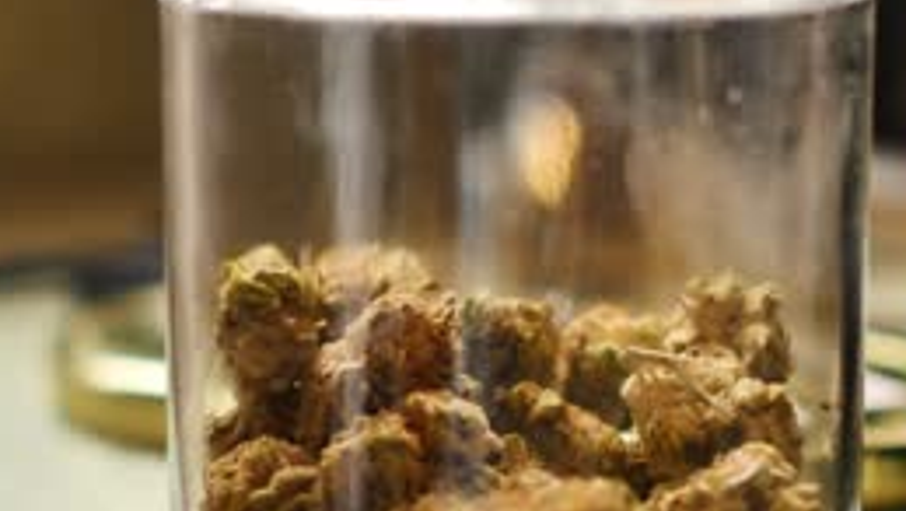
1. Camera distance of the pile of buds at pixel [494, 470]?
0.362 metres.
